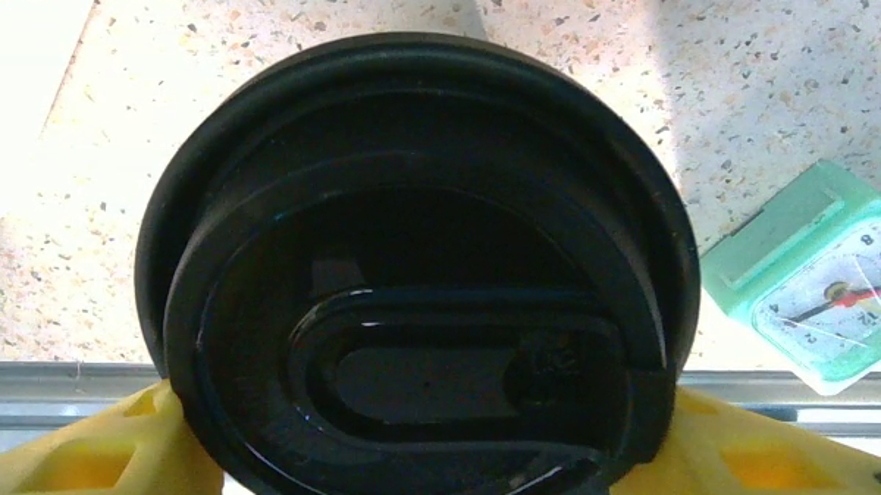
Query: How far away does the small green clock at (808, 285) sit from the point where this was shot?
[A] 19.0 cm
[B] 8.7 cm
Result: A
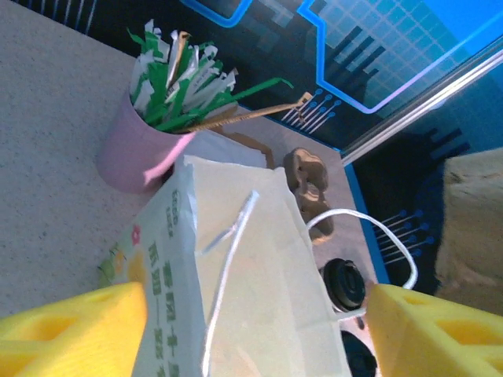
Query: How far away does the pink cup at (137, 153) sit from the point where this was shot?
[A] 56.7 cm
[B] 39.9 cm
[C] 28.1 cm
[D] 80.5 cm
Result: B
